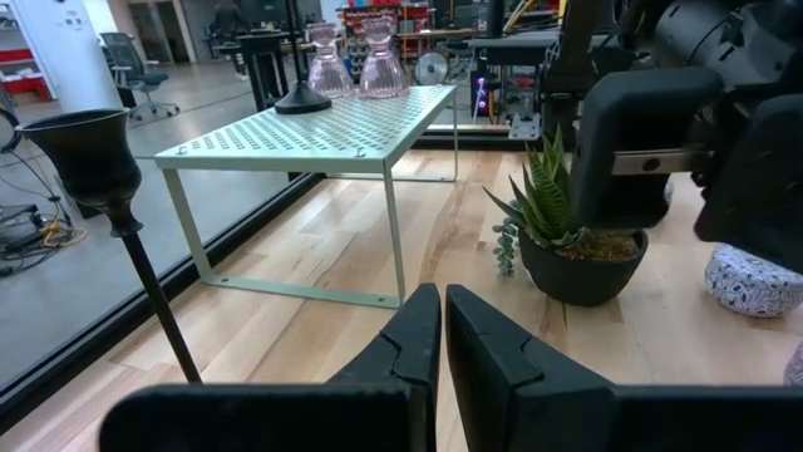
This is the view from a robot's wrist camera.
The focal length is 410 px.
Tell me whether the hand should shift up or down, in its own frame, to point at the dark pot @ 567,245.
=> down
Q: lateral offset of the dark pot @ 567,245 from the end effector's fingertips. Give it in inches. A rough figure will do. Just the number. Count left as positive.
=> -5
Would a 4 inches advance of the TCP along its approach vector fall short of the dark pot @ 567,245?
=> yes
